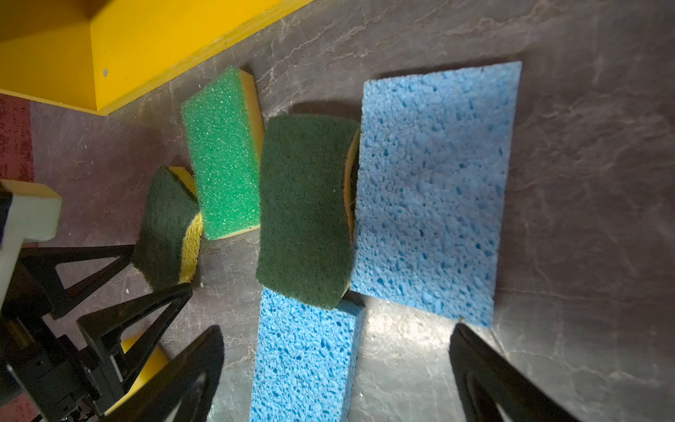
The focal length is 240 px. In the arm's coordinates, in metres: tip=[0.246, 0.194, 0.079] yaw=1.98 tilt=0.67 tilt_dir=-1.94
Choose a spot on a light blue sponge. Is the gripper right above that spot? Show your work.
Light blue sponge: pixel (303, 354)
Spot straight below the gripper: (374, 294)
Error right in the image ≈ -0.050 m
Error up in the image ≈ -0.047 m
Image right, in the arm's axes = (cos(yaw), sin(yaw)) = (cos(1.98), sin(1.98)) = (-0.398, 0.917)
Image up, in the arm's axes = (-sin(yaw), cos(yaw)) = (-0.917, -0.398)
Move = error right · image right + error up · image up = -0.050 · (-0.398, 0.917) + (-0.047) · (-0.917, -0.398) = (0.063, -0.027) m
Target = tip + move = (0.246, 0.194) + (0.063, -0.027) = (0.309, 0.167) m
Distance to move = √(0.063² + (-0.027)²) = 0.069 m
Lined up (within 0.02 m)? 0.069 ≥ 0.02, so no
